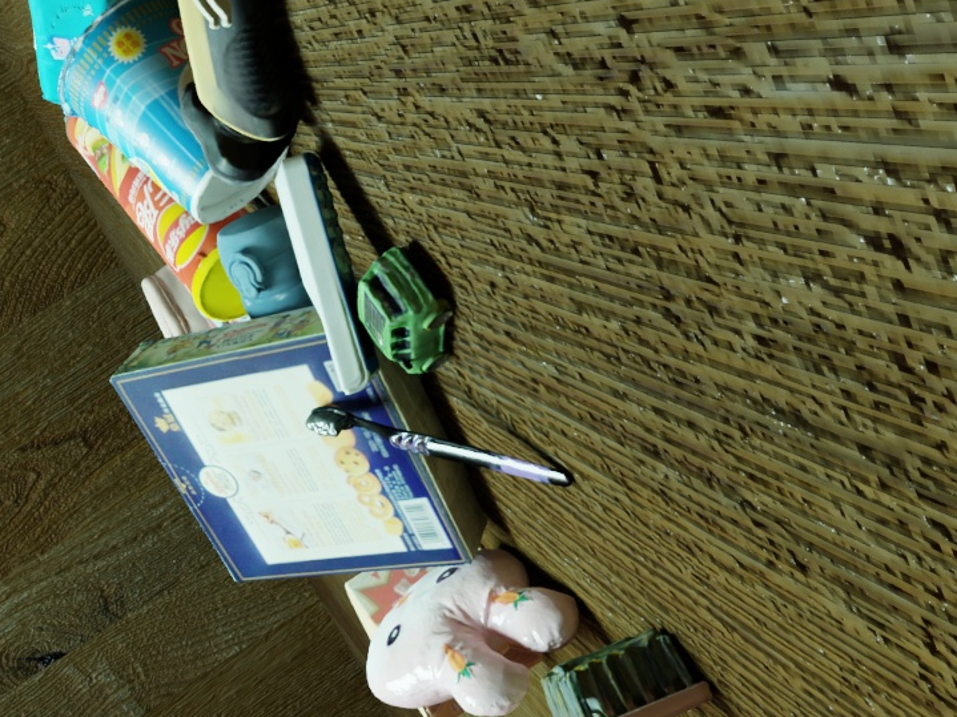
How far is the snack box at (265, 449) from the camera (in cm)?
76.1
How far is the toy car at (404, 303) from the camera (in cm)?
61.0
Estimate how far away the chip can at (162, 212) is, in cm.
88.7
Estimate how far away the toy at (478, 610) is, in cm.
73.0
